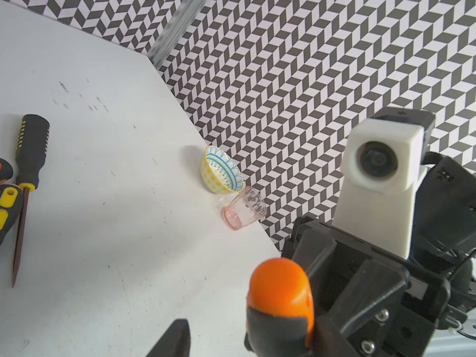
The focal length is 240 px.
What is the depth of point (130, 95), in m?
0.514
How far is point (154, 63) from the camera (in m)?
0.708
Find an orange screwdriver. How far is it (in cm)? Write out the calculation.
Pixel: (280, 311)
Opposite edges: (246, 321), (313, 321)
Span in pixels = 313 - 246 = 67 px
True span ≈ 2.2 cm
Depth = focal length × true span / span in pixels = 240 × 2.2 / 67 = 7.9 cm
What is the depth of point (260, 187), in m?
0.714
